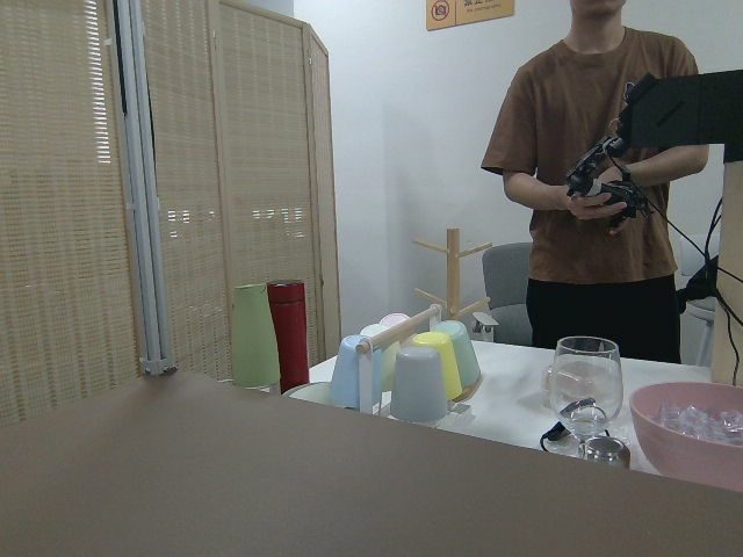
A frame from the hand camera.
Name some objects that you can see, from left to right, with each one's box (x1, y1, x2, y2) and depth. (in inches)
folding screen: [143, 0, 340, 376], 65.7 in
green vase: [231, 283, 280, 388], 31.5 in
red thermos bottle: [267, 280, 309, 393], 33.8 in
blue cup: [330, 334, 382, 410], 29.1 in
gray cup: [390, 346, 447, 422], 26.7 in
yellow cup: [412, 332, 463, 400], 29.5 in
wooden mug tree: [413, 229, 492, 320], 41.6 in
gray office chair: [482, 243, 532, 346], 85.8 in
clear wine glass: [550, 337, 623, 457], 22.2 in
small metal can: [584, 436, 630, 468], 25.4 in
pink plastic bowl: [630, 382, 743, 491], 23.5 in

